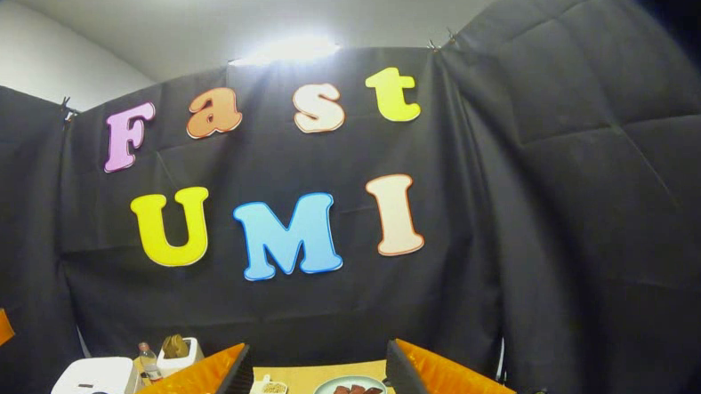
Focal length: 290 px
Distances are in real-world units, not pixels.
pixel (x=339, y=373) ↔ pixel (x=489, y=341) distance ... 51.5cm
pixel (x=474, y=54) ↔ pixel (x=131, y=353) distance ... 200.7cm
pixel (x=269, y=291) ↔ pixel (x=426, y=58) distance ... 128.1cm
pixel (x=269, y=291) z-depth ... 89.6cm
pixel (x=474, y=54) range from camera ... 92.2cm
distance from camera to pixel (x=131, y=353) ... 77.4cm
